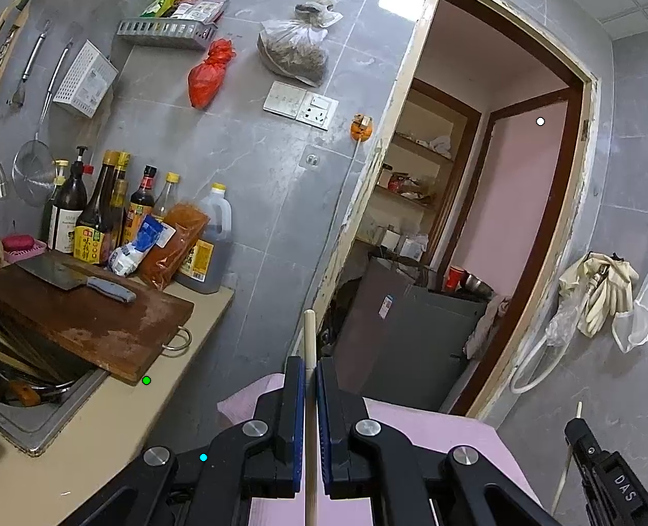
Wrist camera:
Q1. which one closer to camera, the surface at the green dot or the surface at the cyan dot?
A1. the surface at the cyan dot

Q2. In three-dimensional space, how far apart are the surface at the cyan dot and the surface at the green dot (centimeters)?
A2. 37.2 centimeters

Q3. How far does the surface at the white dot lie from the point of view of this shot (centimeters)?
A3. 129.7 centimeters

